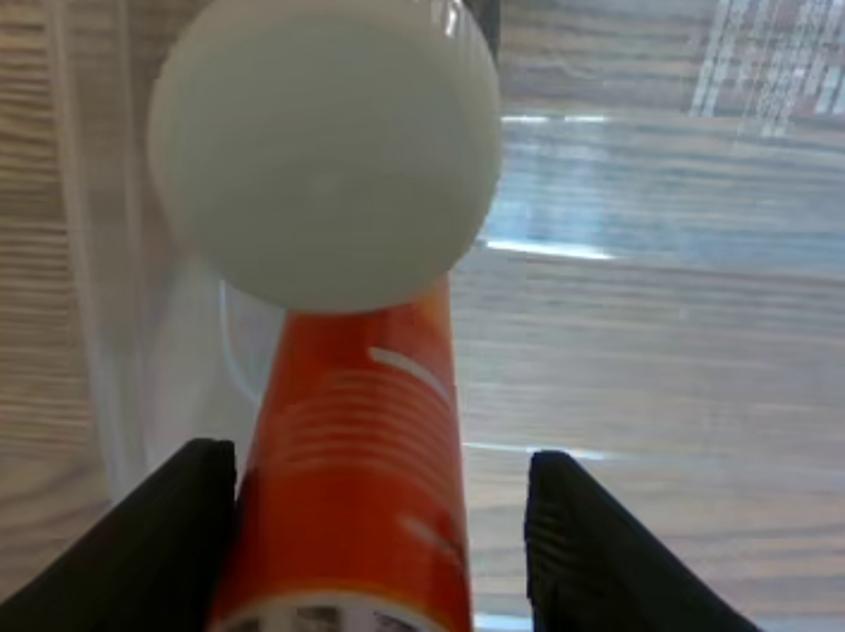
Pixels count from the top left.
Q: With respect to the gripper, is the container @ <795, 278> located on the left or on the right?
A: right
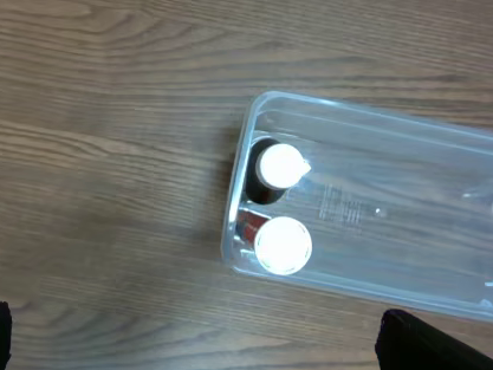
Q: With respect to the gripper, is the container @ <426, 199> located on the left or on the right?
A: right
